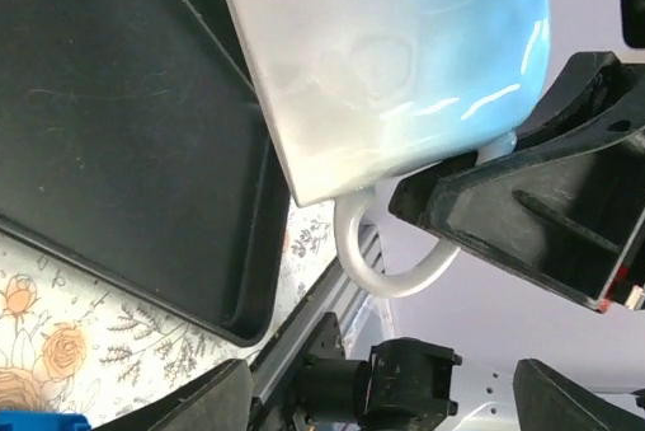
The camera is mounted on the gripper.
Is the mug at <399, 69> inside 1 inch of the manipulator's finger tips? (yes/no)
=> No
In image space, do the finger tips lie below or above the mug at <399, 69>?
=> Below
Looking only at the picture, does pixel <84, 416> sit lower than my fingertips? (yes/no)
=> Yes
